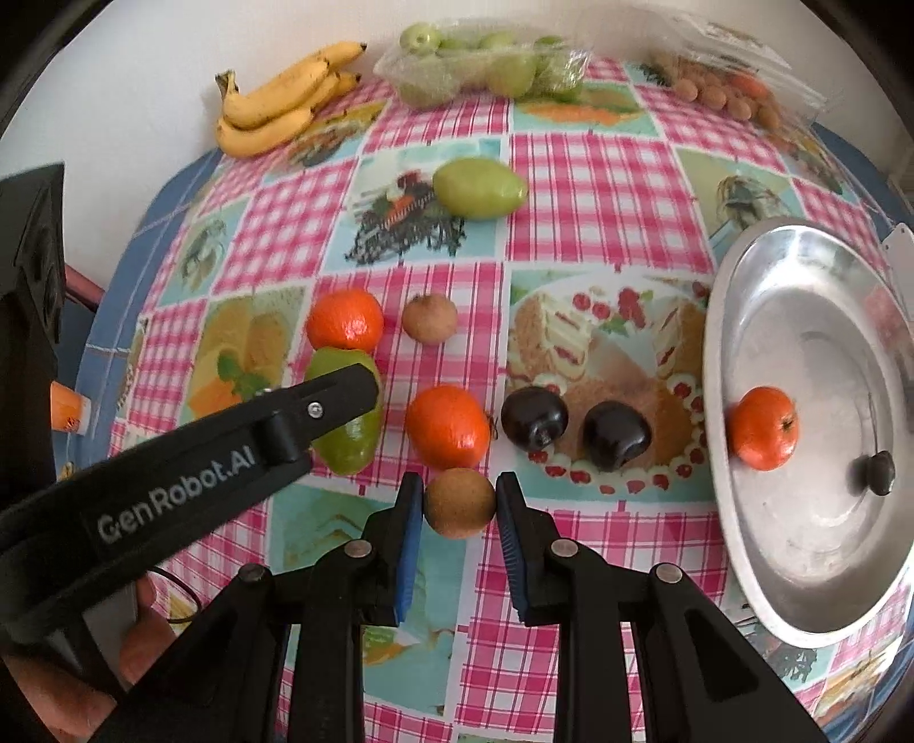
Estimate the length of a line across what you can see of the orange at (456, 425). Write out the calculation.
Physical span ≈ 3.4 cm
Endpoints: (405, 430), (489, 423)
Span in pixels = √((489 − 405)² + (430 − 423)²) = 84 px
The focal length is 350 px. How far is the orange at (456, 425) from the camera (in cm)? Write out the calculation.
Distance = focal length × physical span ÷ span in pixels = 350 × 3.4 ÷ 84 = 14.2 cm
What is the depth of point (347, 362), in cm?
14.6
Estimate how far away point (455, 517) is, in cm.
11.0
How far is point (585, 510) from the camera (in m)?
0.141
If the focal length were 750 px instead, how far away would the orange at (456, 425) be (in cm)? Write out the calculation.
Distance = focal length × physical span ÷ span in pixels = 750 × 3.4 ÷ 84 = 30.4 cm
